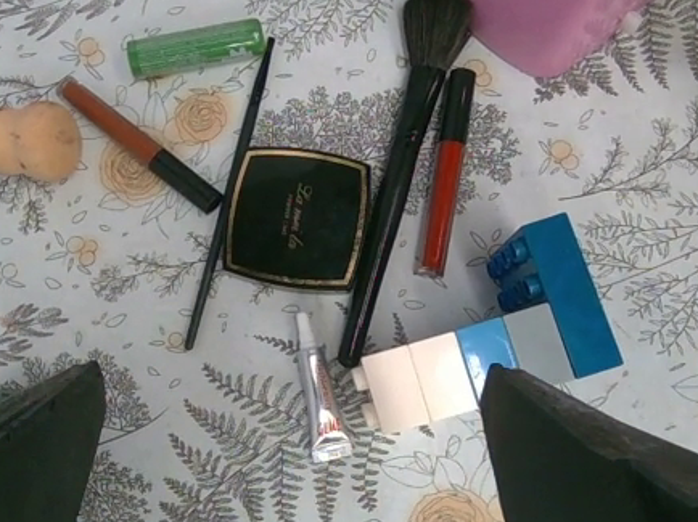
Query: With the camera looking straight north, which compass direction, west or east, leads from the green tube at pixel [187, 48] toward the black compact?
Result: east
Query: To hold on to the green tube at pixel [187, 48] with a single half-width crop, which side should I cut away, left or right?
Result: right
